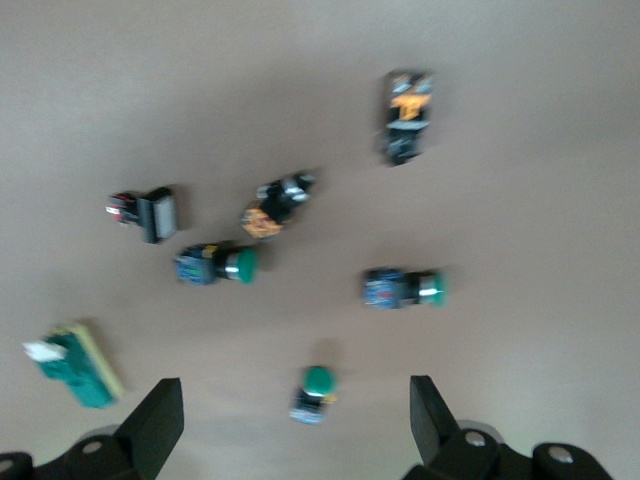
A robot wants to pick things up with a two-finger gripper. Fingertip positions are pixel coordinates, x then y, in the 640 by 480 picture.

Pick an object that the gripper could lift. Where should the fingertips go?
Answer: [[297, 372], [340, 381]]

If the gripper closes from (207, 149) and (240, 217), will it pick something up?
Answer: No

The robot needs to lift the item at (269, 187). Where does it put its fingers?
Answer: [[254, 179], [302, 216]]

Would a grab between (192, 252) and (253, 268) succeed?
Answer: No

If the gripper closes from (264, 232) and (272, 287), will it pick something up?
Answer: No

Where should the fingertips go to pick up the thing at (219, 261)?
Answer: [[214, 237], [224, 282]]

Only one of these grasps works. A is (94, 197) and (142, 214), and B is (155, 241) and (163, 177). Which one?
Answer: B

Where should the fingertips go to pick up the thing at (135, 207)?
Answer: [[123, 225], [178, 192]]

